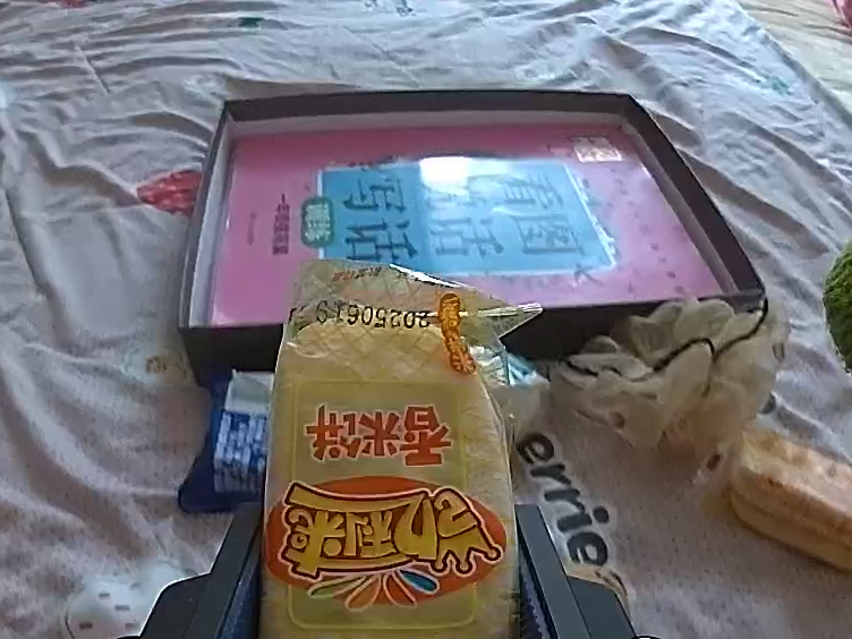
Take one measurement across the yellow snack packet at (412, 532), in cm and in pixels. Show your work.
Actual size ≈ 3.9 cm
Edges: (265, 518), (515, 542)
Apparent size = √((515 - 265)² + (542 - 518)²) = 251 px
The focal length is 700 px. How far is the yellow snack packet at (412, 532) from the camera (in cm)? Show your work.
Distance = focal length × actual size / apparent size = 700 × 3.9 / 251 = 10.9 cm
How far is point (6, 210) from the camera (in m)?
0.434
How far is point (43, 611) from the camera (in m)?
0.237
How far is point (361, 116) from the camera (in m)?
0.509
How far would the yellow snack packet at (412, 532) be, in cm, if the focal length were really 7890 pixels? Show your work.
Distance = focal length × actual size / apparent size = 7890 × 3.9 / 251 = 122.6 cm
